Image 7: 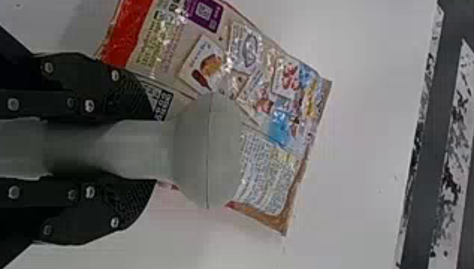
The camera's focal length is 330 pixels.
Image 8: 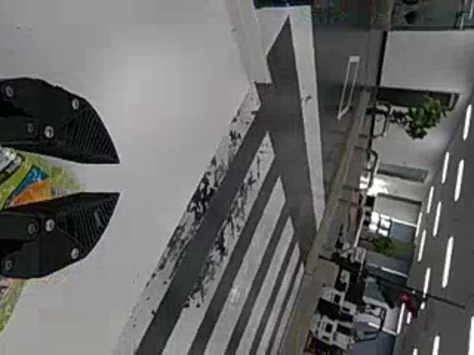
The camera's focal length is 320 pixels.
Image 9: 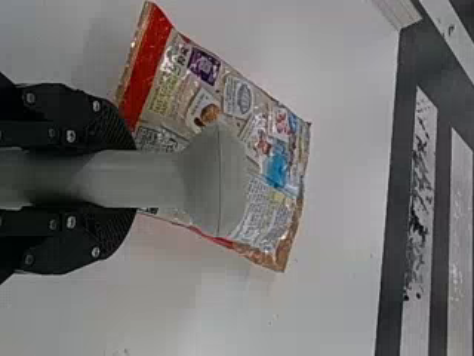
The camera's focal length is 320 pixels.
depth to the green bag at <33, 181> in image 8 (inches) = 10
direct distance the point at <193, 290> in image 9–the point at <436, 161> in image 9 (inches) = 113
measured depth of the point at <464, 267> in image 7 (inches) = 86
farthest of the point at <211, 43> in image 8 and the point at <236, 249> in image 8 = point at <236, 249> in image 8
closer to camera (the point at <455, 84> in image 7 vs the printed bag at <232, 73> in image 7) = printed bag at <232, 73> in image 7
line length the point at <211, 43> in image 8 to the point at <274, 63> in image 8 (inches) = 93
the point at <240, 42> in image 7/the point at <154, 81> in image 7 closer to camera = point at <154, 81> in image 7
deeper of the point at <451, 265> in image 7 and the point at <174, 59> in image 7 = point at <451, 265> in image 7
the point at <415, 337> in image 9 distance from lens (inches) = 83
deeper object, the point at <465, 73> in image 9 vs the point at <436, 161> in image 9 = point at <465, 73> in image 9
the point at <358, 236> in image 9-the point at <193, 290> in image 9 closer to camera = point at <193, 290> in image 9
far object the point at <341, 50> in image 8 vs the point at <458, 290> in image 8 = point at <458, 290> in image 8
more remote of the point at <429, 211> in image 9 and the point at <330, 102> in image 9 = point at <429, 211> in image 9
